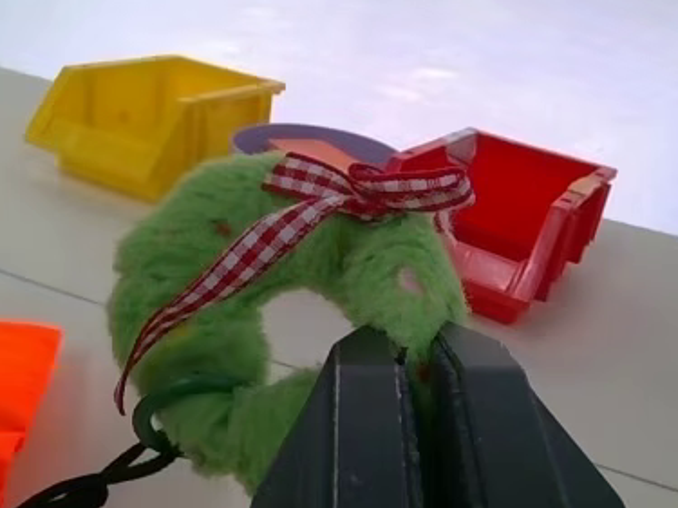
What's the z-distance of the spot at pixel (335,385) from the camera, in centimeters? 7.4 cm
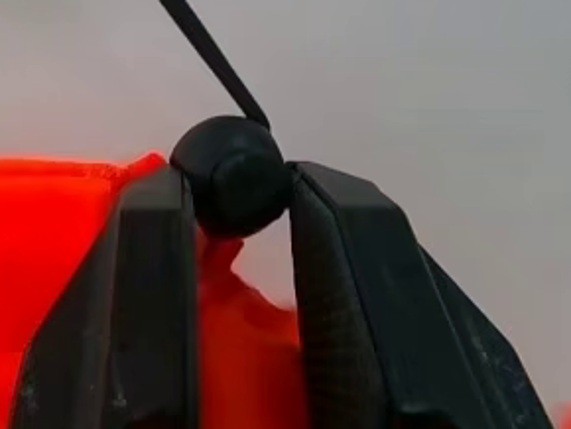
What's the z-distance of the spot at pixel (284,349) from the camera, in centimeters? 9.9 cm
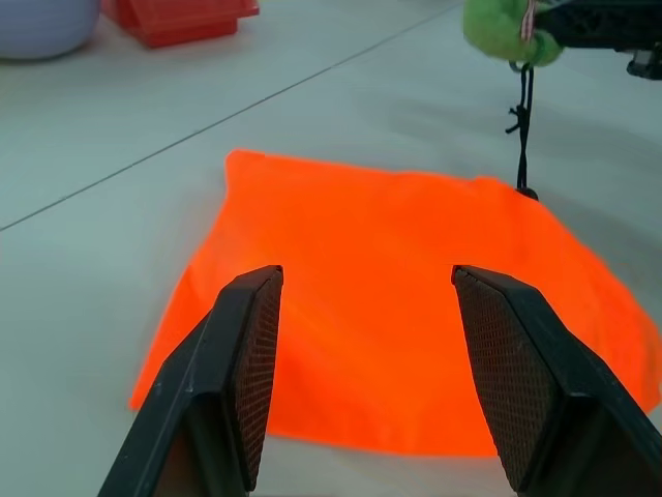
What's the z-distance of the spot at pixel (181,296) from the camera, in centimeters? 19.0 cm
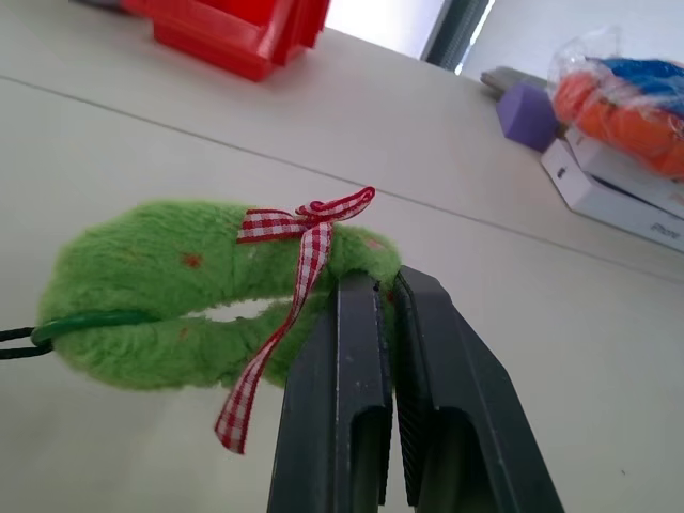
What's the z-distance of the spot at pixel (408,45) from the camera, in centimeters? 89.8 cm
